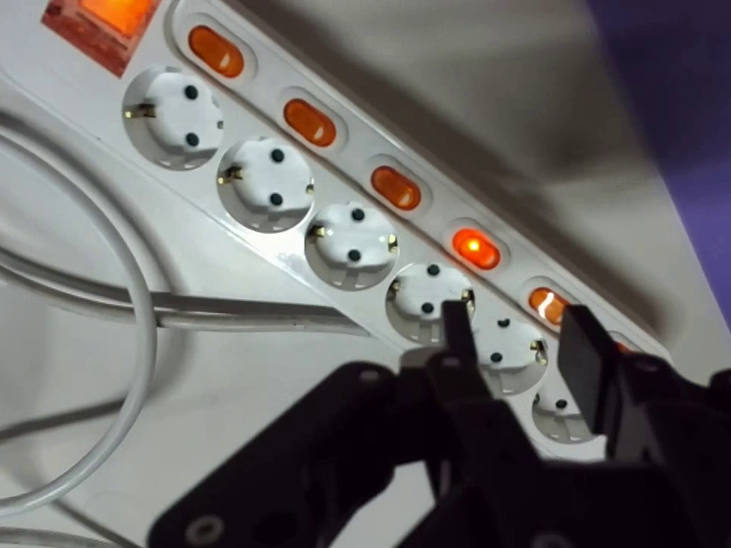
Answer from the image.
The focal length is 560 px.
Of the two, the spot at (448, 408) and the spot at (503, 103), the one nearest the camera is the spot at (448, 408).
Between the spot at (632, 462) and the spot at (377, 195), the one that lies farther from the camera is the spot at (377, 195).
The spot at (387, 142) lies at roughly 22.3 cm from the camera.
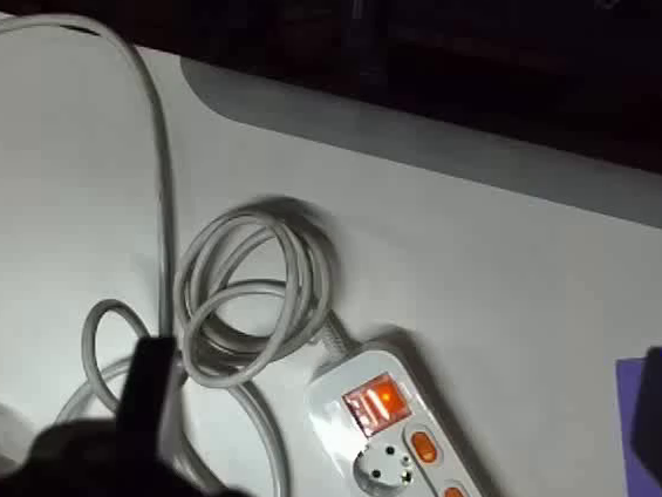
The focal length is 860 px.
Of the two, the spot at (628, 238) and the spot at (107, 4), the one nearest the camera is the spot at (628, 238).
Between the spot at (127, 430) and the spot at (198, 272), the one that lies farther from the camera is the spot at (198, 272).
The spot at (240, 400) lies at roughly 60.5 cm from the camera.
